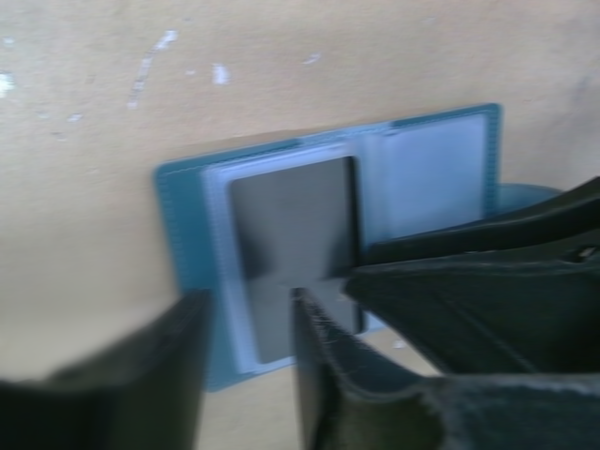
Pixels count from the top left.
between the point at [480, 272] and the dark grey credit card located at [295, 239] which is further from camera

The dark grey credit card located at [295, 239]

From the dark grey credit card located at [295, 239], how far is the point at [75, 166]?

9 centimeters

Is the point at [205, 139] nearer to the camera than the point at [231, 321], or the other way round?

The point at [205, 139]

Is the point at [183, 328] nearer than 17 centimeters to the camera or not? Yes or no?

Yes

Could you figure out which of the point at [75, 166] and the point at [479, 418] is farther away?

The point at [75, 166]

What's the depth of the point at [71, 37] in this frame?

13 centimeters

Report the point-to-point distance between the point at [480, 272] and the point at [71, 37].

15 centimeters

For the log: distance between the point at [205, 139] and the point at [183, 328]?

8 centimeters

